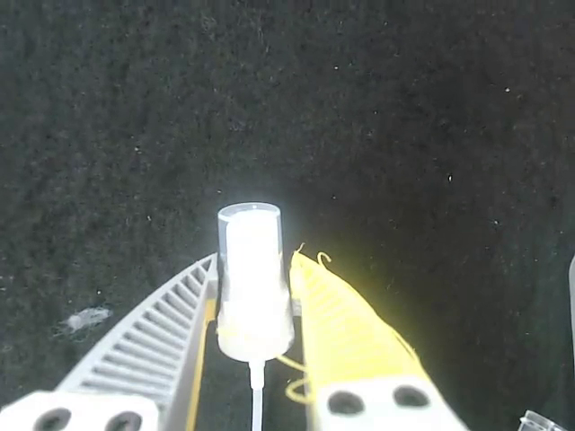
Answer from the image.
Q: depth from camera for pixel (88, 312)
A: About 14.3 cm
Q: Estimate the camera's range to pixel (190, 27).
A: About 14.7 cm
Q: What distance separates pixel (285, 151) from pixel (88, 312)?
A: About 8.9 cm
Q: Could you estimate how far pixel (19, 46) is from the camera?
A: About 13.9 cm
